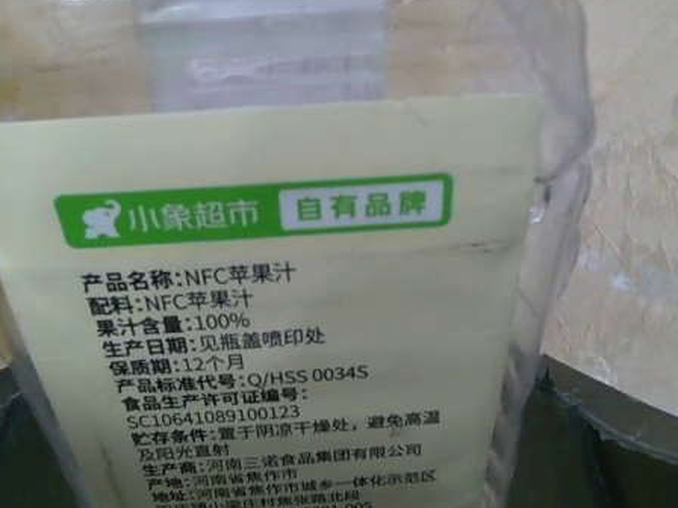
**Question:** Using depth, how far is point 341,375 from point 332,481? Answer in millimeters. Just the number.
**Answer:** 18

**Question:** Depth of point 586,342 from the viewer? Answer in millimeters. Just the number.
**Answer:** 262

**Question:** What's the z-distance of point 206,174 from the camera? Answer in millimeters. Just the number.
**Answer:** 51

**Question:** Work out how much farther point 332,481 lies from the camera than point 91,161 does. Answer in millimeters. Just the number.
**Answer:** 23

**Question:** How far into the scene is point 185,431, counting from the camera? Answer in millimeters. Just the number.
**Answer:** 67

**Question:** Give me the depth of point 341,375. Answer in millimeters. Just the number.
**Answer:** 63

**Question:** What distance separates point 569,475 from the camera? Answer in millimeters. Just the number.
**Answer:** 85

